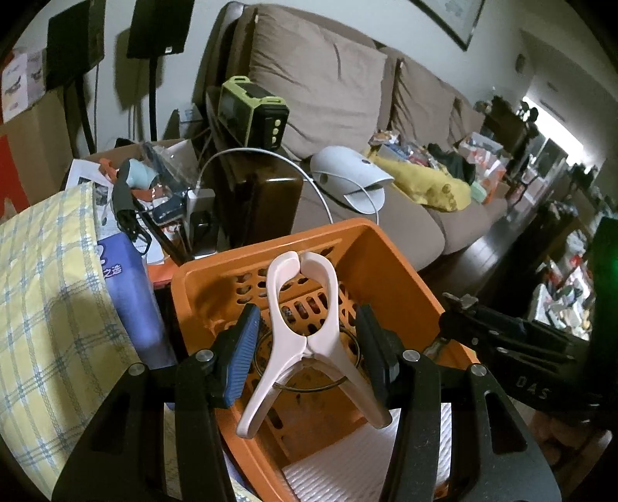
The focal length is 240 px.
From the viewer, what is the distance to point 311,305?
11.31 inches

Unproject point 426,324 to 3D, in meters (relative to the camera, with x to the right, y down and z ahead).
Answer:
(0.130, 0.082, 0.226)

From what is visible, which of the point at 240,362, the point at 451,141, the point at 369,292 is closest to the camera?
the point at 240,362

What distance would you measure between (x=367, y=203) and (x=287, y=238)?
401 mm

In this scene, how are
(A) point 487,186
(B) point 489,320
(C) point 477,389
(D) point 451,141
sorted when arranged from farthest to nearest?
(D) point 451,141 > (A) point 487,186 > (B) point 489,320 > (C) point 477,389

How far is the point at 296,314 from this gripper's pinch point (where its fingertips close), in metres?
0.144

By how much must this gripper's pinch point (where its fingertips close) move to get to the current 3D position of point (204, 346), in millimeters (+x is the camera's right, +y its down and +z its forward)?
(-76, 38, 25)

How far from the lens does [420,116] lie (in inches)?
35.55

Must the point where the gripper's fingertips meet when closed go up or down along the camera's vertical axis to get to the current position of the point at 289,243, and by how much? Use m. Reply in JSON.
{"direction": "up", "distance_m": 0.040}

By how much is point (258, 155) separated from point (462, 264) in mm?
1508

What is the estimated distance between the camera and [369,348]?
9.0 cm

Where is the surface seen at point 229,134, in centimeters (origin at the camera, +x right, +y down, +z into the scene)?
(-12.5, -18.6, 34.1)

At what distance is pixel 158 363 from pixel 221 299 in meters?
0.112

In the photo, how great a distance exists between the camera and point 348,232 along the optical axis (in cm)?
27.3

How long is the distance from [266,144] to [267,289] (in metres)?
0.246

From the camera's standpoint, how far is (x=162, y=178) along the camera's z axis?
42.7 centimetres

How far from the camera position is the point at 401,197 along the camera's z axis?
694mm

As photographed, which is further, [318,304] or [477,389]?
[318,304]

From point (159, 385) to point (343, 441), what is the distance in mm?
194

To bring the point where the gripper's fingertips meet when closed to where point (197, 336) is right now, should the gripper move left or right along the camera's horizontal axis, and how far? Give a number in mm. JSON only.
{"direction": "left", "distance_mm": 81}

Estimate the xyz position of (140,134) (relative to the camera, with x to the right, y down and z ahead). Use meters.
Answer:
(-0.643, -0.442, 0.677)

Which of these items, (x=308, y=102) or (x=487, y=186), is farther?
(x=487, y=186)

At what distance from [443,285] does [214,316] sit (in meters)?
1.203

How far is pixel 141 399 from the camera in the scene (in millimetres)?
49

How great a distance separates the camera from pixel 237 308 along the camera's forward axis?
0.839 feet

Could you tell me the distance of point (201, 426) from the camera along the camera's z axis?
0.045 metres

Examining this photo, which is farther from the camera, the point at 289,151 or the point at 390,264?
the point at 289,151
